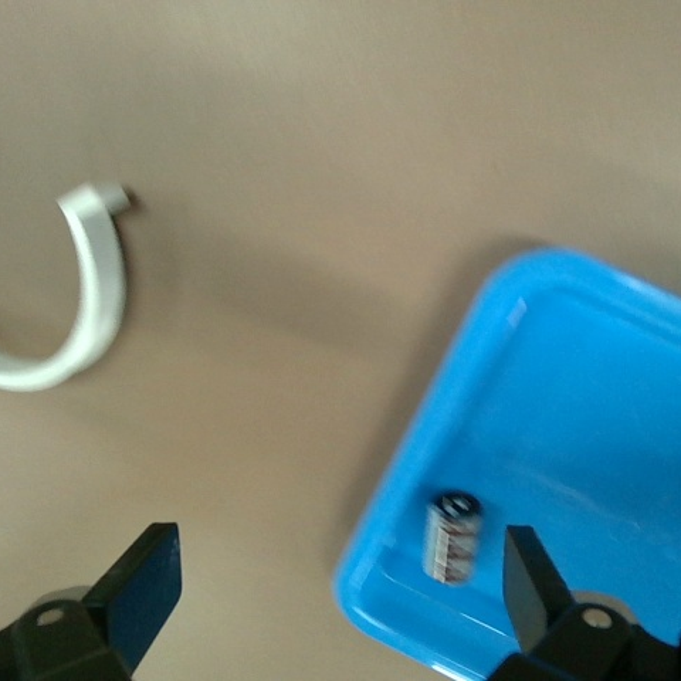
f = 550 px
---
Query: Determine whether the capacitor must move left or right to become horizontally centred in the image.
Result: left
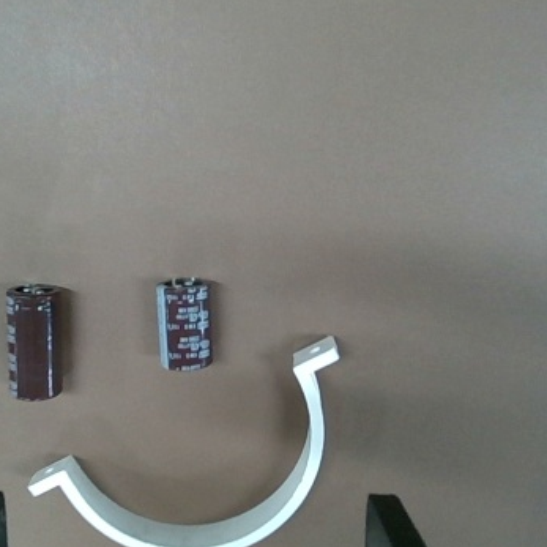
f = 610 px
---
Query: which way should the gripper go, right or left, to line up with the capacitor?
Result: left
